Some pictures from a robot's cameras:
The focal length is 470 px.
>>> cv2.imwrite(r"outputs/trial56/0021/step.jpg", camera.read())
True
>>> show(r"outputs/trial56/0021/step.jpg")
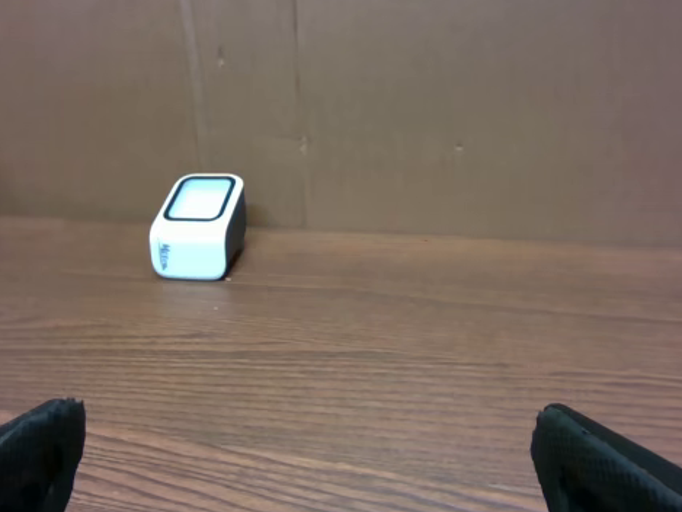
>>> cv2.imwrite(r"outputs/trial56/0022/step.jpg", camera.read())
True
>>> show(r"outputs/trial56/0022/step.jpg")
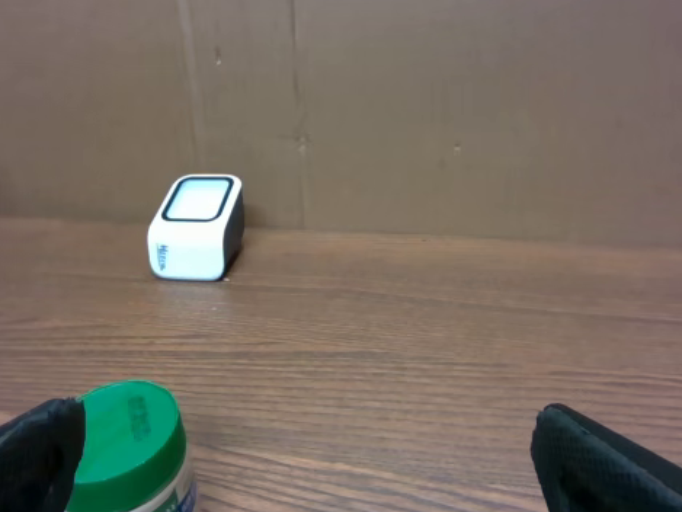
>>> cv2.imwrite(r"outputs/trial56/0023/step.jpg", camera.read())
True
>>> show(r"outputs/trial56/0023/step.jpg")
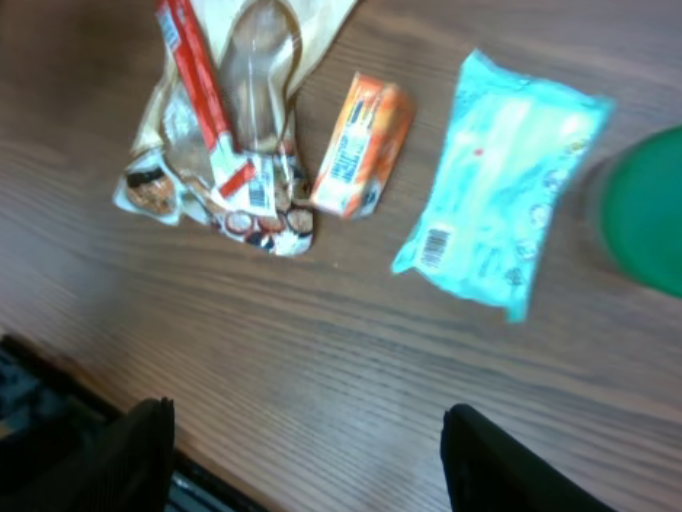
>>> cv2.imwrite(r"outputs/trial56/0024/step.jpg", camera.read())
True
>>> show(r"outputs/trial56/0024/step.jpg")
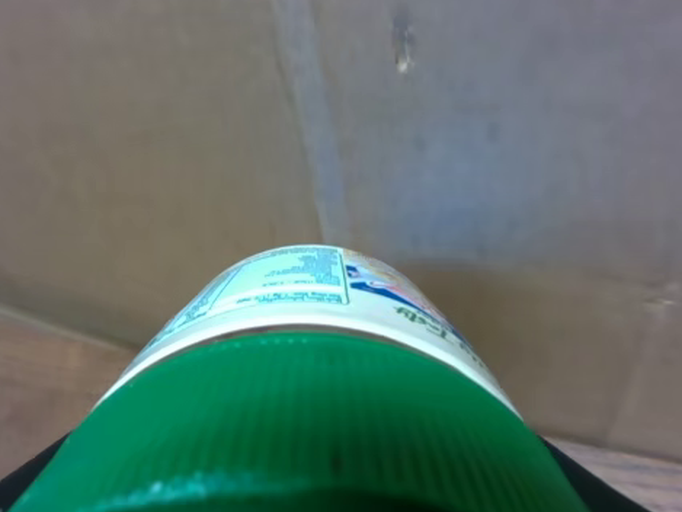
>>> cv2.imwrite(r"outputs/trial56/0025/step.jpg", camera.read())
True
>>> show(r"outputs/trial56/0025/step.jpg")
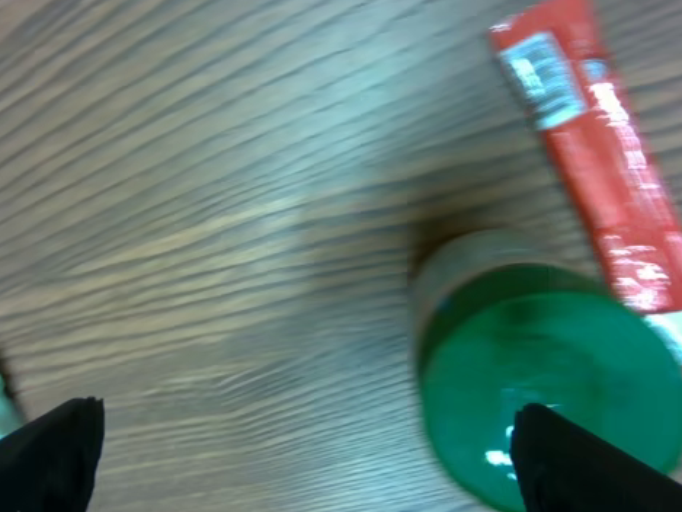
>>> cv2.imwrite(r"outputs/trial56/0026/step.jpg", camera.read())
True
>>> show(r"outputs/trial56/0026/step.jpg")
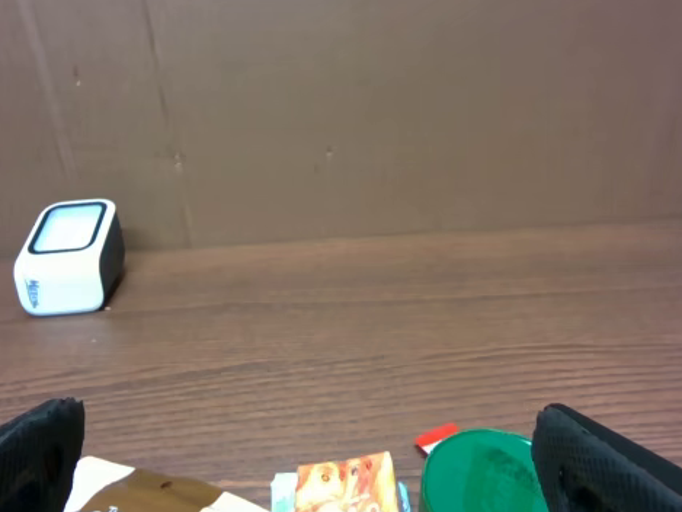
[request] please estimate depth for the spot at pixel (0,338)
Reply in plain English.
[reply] I'd say 17.6 inches.
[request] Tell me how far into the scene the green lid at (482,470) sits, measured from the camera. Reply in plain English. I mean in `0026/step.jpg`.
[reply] It's 8.0 inches away.
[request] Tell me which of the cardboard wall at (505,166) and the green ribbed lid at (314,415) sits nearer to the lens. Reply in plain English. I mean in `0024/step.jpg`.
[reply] The green ribbed lid is nearer the lens.
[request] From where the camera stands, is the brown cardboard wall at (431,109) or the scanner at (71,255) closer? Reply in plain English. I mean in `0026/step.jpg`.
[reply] The scanner, I think.
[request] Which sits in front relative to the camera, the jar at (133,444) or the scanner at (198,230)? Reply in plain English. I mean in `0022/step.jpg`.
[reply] The jar is nearer.
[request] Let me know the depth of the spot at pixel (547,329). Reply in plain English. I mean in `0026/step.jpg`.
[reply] It's 17.0 inches away.
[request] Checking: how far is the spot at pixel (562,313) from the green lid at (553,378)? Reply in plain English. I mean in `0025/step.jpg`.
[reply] My estimate is 0.6 inches.
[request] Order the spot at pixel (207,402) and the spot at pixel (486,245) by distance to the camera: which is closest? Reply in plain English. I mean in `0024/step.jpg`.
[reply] the spot at pixel (207,402)
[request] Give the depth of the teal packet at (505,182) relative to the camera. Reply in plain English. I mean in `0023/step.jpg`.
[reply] Its depth is about 10.0 inches.
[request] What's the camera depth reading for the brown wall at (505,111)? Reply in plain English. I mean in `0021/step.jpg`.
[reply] Somewhere near 21.5 inches.
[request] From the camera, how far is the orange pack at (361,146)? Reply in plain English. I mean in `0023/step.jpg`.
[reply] The depth is 9.9 inches.
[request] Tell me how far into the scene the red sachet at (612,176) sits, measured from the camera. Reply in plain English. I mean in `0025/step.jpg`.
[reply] About 6.9 inches from the camera.
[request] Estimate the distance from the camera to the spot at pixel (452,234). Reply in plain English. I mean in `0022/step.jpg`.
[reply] I'd say 24.3 inches.
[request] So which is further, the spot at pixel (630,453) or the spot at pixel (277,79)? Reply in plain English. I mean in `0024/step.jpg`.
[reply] The spot at pixel (630,453) lies farther out.
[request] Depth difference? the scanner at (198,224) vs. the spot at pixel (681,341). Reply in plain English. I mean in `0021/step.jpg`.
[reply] Roughly 3.6 inches farther from the camera.
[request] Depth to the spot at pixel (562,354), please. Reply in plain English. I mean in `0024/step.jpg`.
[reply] Maybe 9.4 inches.
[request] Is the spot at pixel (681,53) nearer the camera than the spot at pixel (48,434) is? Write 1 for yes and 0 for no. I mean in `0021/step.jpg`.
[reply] 0
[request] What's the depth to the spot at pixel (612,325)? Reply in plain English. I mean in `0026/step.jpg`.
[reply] Roughly 17.0 inches.
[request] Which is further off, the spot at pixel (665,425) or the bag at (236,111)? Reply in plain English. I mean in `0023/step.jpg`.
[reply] The bag at (236,111) is further away.
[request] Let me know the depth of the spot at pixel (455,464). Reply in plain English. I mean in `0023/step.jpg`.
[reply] It's about 3.5 inches away.
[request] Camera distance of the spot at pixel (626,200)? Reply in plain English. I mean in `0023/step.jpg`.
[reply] Roughly 7.3 inches from the viewpoint.
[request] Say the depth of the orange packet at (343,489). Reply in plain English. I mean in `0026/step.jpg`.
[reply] Close to 9.1 inches.
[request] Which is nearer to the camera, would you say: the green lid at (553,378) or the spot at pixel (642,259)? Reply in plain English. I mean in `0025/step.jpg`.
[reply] The green lid at (553,378), by the look of it.
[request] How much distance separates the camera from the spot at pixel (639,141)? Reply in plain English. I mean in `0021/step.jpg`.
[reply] I'd say 21.1 inches.
